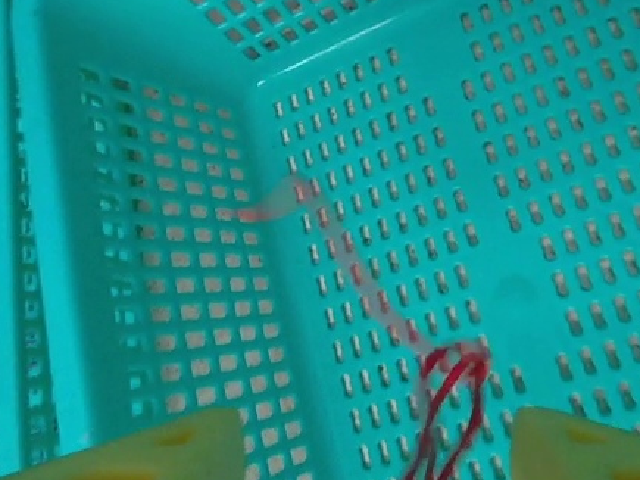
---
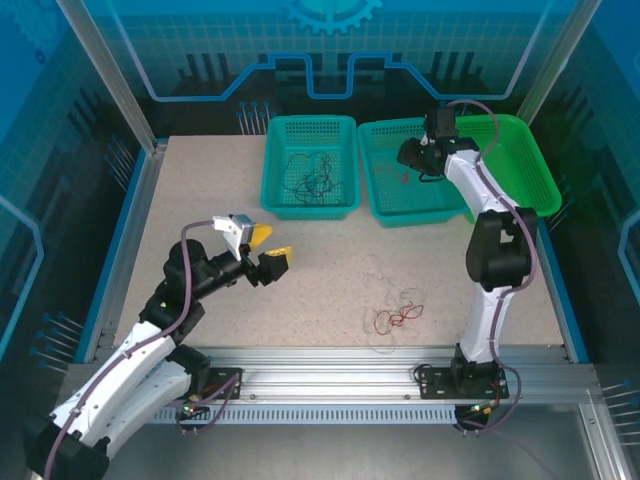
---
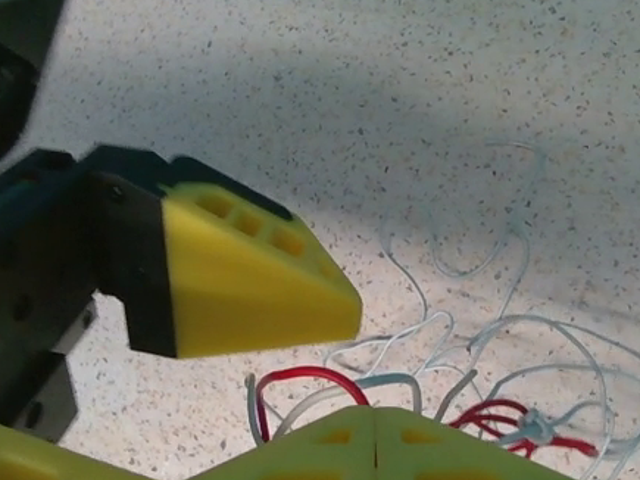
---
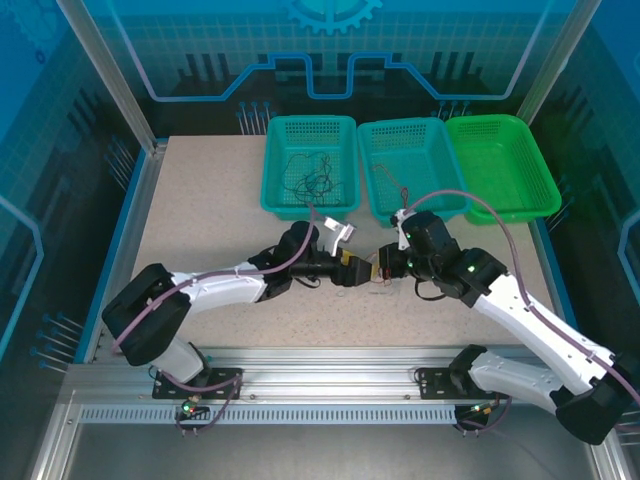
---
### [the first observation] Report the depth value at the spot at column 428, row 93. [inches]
9.8 inches

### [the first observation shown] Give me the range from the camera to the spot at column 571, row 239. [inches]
8.6 inches

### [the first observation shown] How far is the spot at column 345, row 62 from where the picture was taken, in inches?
10.6 inches

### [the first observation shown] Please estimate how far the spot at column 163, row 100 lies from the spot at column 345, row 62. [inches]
3.3 inches

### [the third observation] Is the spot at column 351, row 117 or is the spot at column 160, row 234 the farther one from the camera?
The spot at column 351, row 117

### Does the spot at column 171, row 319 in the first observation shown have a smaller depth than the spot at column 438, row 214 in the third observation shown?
Yes

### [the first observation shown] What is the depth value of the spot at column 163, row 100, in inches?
9.7 inches

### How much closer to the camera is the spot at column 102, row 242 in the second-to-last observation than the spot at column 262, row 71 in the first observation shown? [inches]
4.4 inches

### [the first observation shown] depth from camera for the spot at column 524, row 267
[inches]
8.8 inches

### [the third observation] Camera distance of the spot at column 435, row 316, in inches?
11.5 inches

